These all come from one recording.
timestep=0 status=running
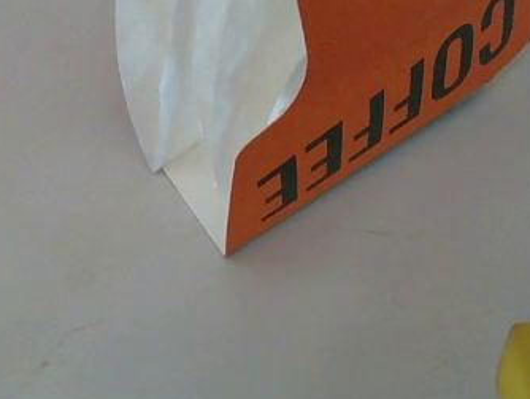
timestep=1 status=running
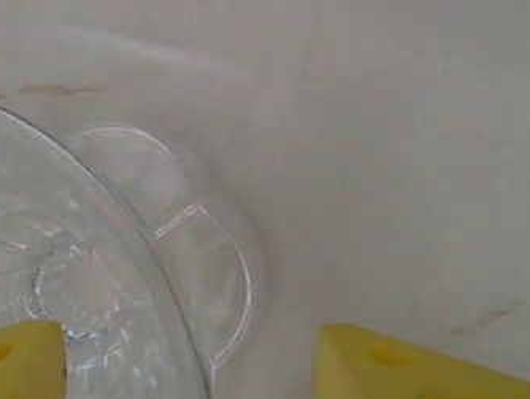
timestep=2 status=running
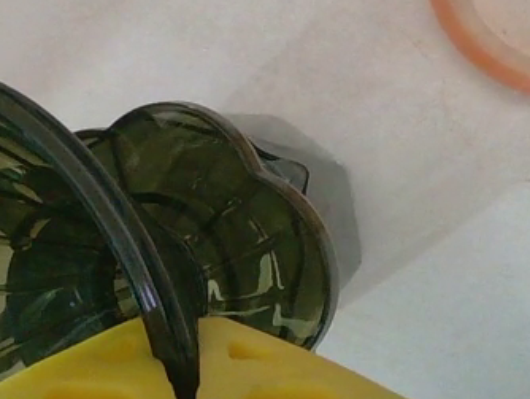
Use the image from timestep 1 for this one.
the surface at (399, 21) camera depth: 164 mm
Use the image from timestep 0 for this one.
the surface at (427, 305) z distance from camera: 174 mm
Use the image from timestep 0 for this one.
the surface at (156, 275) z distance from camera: 180 mm
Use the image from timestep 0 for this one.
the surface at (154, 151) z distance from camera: 191 mm
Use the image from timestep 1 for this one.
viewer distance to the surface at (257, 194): 175 mm
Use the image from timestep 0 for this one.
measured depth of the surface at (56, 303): 175 mm
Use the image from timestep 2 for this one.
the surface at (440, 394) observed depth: 253 mm
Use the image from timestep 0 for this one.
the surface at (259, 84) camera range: 147 mm
